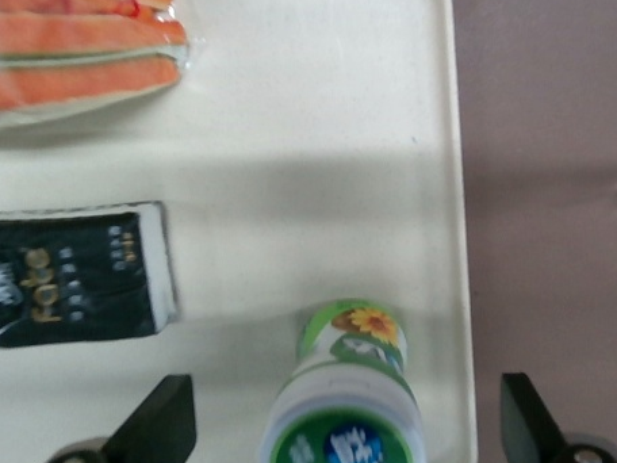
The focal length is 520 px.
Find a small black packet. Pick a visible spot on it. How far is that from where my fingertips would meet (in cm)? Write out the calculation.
Where the fingertips would meet: pixel (352, 379), depth ≈ 15.5 cm
Small black packet: pixel (83, 274), depth ≈ 20.6 cm
Ahead = object depth - fingertip depth = 20.6 - 15.5 = 5.1 cm
Right of the fingertips ≈ -11.1 cm
Down from the fingertips ≈ -2.4 cm
Straight-line distance = √(ahead² + right² + down²) = √(5.1² + (-11.1)² + (-2.4)²) = 12.4 cm
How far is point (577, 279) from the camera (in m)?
0.243
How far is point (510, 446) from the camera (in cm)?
12.4
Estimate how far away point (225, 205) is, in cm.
23.2
